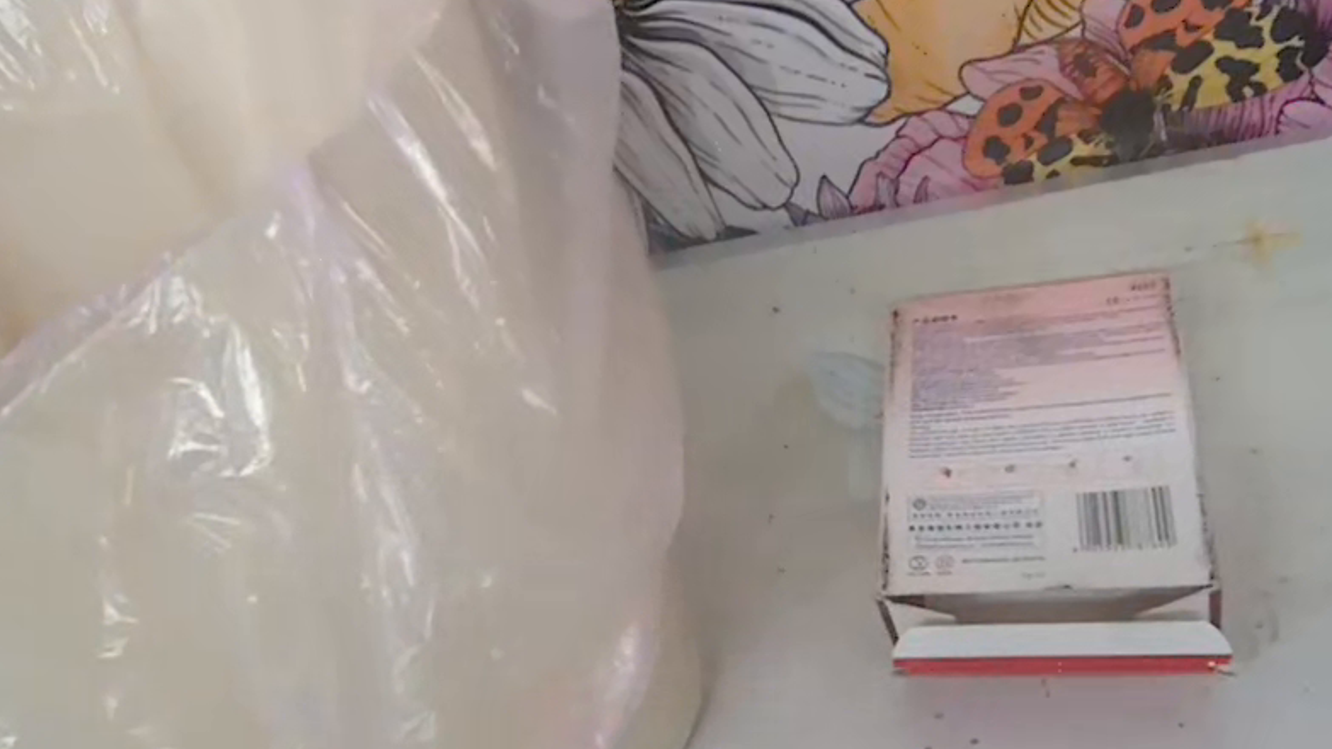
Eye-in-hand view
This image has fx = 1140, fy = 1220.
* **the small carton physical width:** 10.0 centimeters
